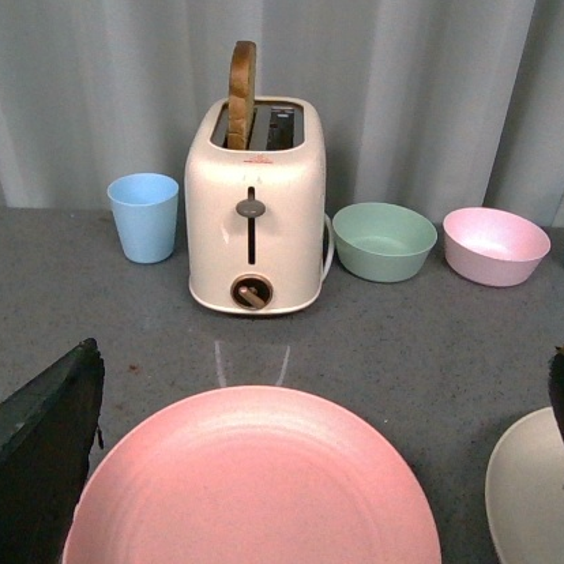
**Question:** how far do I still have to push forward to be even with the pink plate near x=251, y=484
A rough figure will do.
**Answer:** 17 centimeters in the pointing direction.

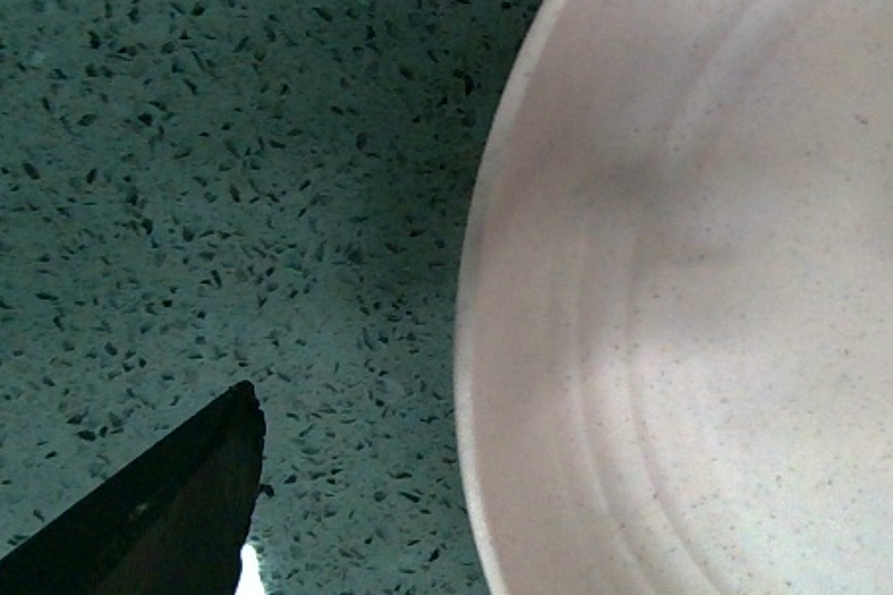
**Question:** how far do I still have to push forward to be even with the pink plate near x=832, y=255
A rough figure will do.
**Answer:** 4 centimeters in the pointing direction.

